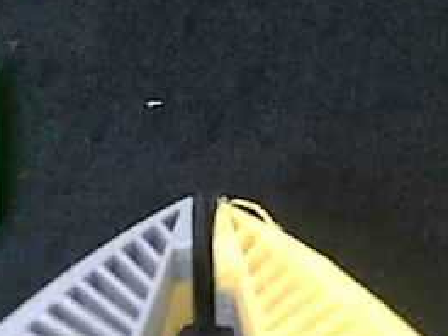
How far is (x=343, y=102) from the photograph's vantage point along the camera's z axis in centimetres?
16.7

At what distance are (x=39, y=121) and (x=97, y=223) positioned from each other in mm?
25

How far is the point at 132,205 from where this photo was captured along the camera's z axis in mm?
162

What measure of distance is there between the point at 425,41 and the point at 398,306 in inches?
2.28

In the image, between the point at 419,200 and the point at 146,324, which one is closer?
the point at 146,324

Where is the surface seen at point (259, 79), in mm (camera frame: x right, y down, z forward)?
(8, -19, 167)

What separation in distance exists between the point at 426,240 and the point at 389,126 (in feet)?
0.083

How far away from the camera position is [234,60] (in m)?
0.168

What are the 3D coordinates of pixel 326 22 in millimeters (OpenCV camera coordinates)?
(23, -32, 170)

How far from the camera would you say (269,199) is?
16.3 centimetres

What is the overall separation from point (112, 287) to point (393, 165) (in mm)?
76

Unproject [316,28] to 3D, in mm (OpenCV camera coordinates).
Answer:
(21, -31, 170)

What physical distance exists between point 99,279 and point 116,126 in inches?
2.20

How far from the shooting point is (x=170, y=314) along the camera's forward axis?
120 millimetres

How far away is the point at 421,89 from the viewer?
0.168 m

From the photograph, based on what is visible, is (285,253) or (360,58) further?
(360,58)

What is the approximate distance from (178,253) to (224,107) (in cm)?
5.1

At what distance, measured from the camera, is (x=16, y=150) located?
6.44 inches

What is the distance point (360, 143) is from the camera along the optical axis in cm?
16.6

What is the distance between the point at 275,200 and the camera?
16.3 centimetres
